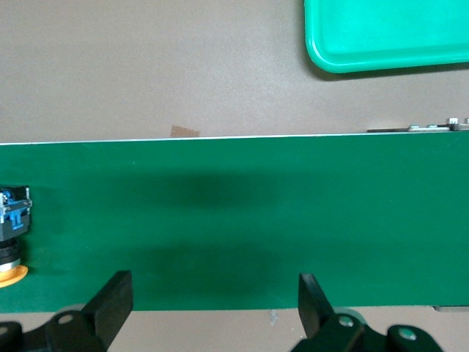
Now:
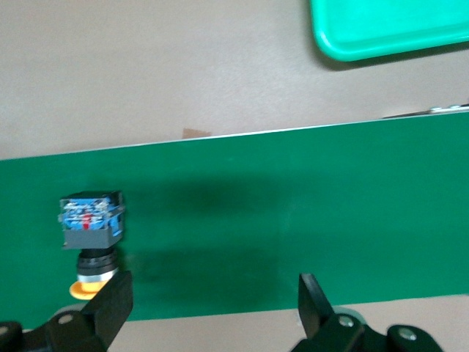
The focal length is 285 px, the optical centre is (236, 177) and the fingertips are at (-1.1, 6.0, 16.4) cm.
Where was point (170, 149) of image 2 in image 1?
[162, 147]
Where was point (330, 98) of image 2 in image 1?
[318, 107]
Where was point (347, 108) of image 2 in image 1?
[333, 117]
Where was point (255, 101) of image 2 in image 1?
[244, 104]
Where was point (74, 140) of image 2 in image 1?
[62, 129]
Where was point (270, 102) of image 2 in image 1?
[259, 106]
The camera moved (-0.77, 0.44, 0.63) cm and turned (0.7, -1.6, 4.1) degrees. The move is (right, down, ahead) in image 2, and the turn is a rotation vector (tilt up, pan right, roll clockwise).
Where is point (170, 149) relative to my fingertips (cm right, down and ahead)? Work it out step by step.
Same point in image 1: (162, 147)
Lens distortion: small
With the camera's turn undone = (162, 147) rotated by (-0.7, 1.6, -4.1) degrees = (169, 156)
Disparity in y = 156 - 149 = 7 px, too small to triangulate
Depth ~ 22.1 cm
Right of the camera = (x - centre x) * depth / focal length = (170 - 236) * 22.1 / 285 = -5.1 cm
Down from the camera = (y - centre y) * depth / focal length = (149 - 177) * 22.1 / 285 = -2.2 cm
Offset = (right, down, depth) - fingertips = (-5.1, -2.2, 22.1) - (-1.1, 6.0, 16.4) = (-4.0, -8.2, 5.7) cm
Between the fingers? no
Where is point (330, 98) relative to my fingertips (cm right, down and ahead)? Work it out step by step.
Same point in image 1: (318, 107)
Lens distortion: small
With the camera's turn undone = (318, 107) rotated by (-0.7, 1.6, -4.1) degrees = (321, 104)
Disparity in x = 321 - 330 = -9 px, too small to triangulate
Depth ~ 28.0 cm
Right of the camera ~ 9.4 cm
Down from the camera ~ -7.8 cm
Offset = (right, down, depth) - fingertips = (9.4, -7.8, 28.0) - (-1.1, 6.0, 16.4) = (10.5, -13.8, 11.6) cm
Between the fingers? no
